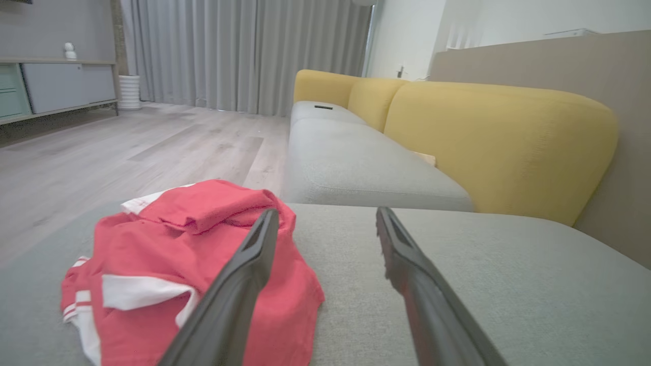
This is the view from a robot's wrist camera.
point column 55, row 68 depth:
1.640 metres
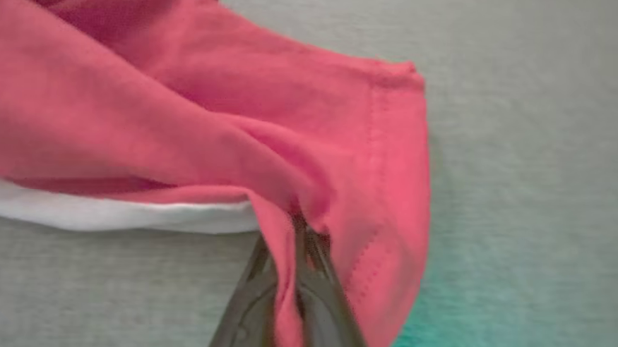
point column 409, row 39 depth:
0.192 metres
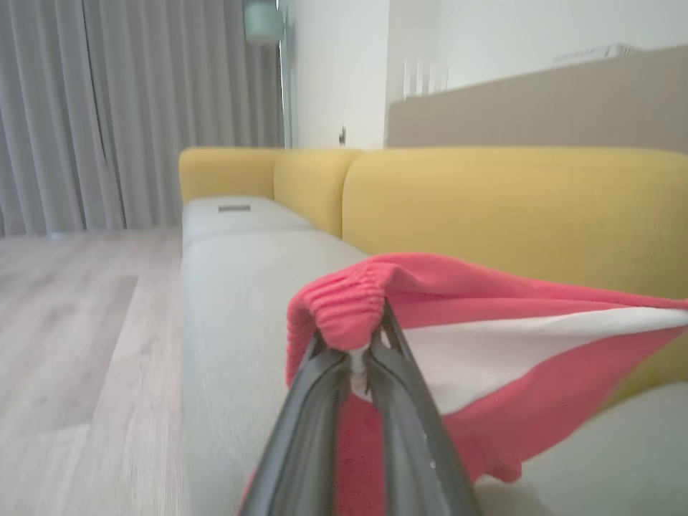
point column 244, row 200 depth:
2.054 metres
